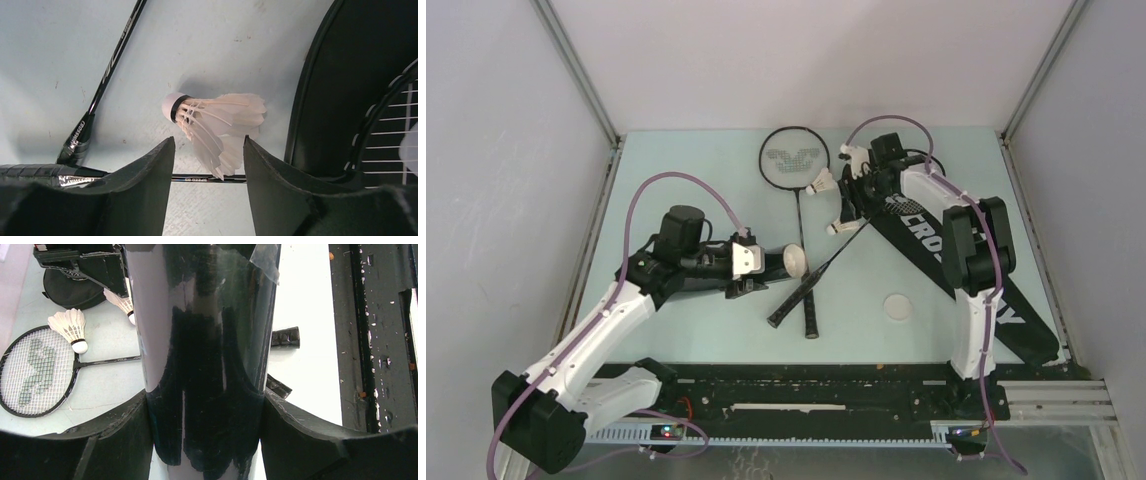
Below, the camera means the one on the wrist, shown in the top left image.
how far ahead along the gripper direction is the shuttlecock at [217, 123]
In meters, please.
0.010m.
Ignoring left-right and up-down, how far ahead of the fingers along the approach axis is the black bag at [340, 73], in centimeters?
2.6cm.
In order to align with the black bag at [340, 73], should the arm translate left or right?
Right.
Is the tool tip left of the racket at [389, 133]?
Yes.
